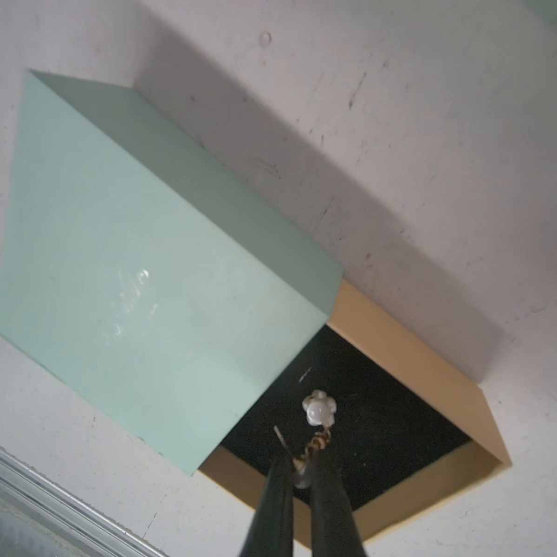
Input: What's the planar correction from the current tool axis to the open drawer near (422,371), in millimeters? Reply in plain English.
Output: 42 mm to the right and 22 mm up to line up with the open drawer near (422,371).
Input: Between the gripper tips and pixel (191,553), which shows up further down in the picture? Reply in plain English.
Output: Pixel (191,553) is further down in the picture.
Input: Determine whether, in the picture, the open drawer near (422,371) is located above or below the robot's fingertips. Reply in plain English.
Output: The open drawer near (422,371) appears above the robot's fingertips in the picture.
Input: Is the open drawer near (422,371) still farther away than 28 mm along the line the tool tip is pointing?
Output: No.
